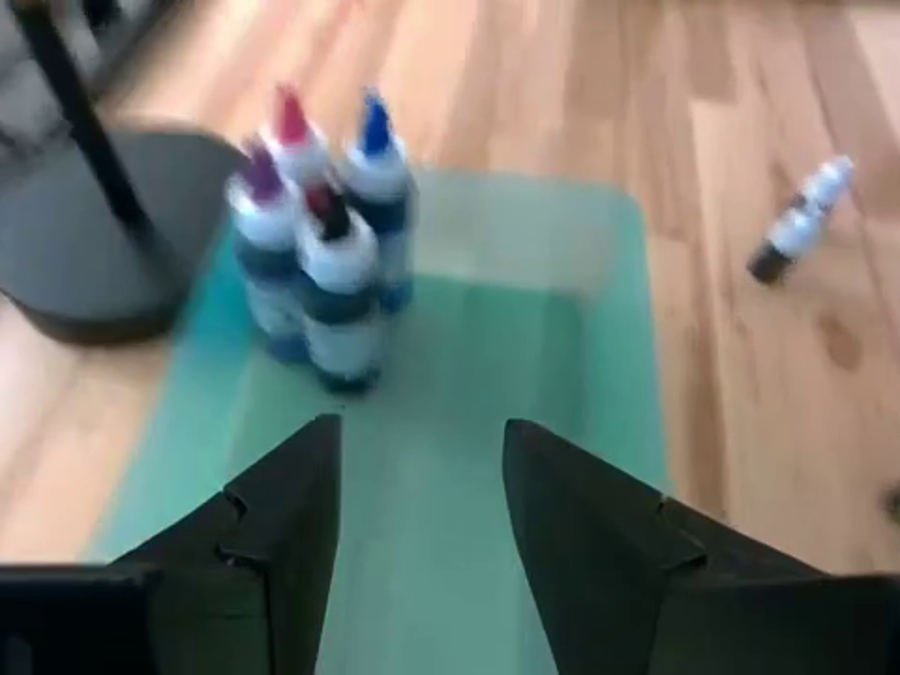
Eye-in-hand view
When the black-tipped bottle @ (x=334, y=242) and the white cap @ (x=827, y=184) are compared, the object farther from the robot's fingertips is the white cap.
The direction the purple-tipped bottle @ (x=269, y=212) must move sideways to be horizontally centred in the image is right.
